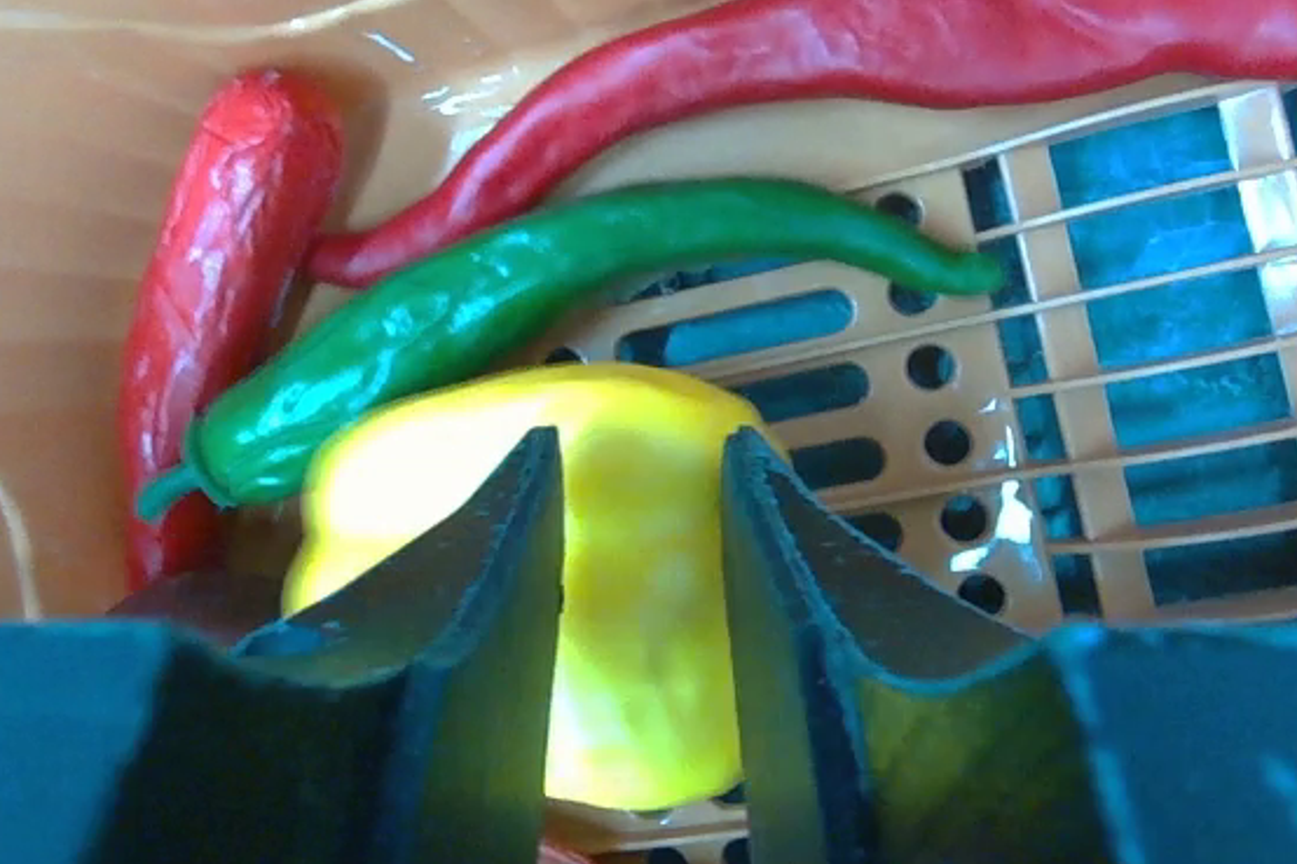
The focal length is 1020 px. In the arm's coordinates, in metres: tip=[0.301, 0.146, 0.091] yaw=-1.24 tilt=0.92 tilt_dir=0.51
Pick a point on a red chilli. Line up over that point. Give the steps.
Red chilli: pixel (261, 165)
Going straight down, the gripper lands at: (642, 445)
Gap right in the picture: about -0.083 m
Gap up in the picture: about 0.050 m
Picture right, in the arm's axes = (cos(yaw), sin(yaw)) = (cos(-1.24), sin(-1.24)) = (0.325, -0.946)
Picture up, in the arm's axes = (-sin(yaw), cos(yaw)) = (0.946, 0.325)
Move = gap right * picture right + gap up * picture up = -0.083 * (0.325, -0.946) + 0.050 * (0.946, 0.325) = (0.020, 0.095) m
Goal = tip + move = (0.301, 0.146) + (0.020, 0.095) = (0.321, 0.241) m
Distance to move = sqrt(0.020^2 + 0.095^2) = 0.097 m
Lined up to begin with (within 0.02 m)? 0.097 >= 0.02, so no
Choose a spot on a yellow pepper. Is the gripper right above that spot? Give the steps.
Yellow pepper: pixel (640, 712)
Going straight down, the gripper lands at: (642, 445)
Gap right in the picture: about 0.002 m
Gap up in the picture: about -0.037 m
Picture right, in the arm's axes = (cos(yaw), sin(yaw)) = (cos(-1.24), sin(-1.24)) = (0.325, -0.946)
Picture up, in the arm's axes = (-sin(yaw), cos(yaw)) = (0.946, 0.325)
Move = gap right * picture right + gap up * picture up = 0.002 * (0.325, -0.946) + (-0.037) * (0.946, 0.325) = (-0.034, -0.014) m
Goal = tip + move = (0.301, 0.146) + (-0.034, -0.014) = (0.267, 0.132) m
Distance to move = sqrt((-0.034)^2 + (-0.014)^2) = 0.037 m
Lined up (within 0.02 m)? 0.037 >= 0.02, so no
